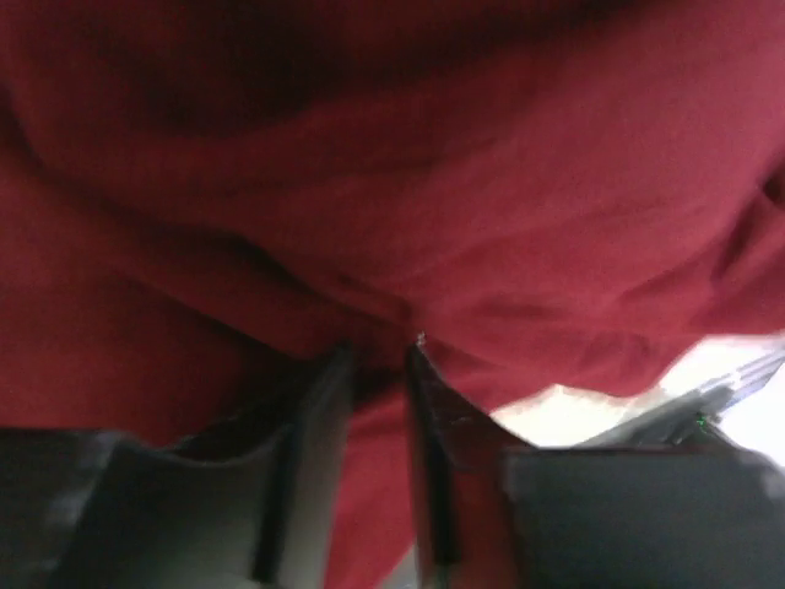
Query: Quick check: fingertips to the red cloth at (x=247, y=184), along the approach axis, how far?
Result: 0.5 centimetres
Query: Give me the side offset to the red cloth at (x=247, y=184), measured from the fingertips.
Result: Left: 2.6 centimetres
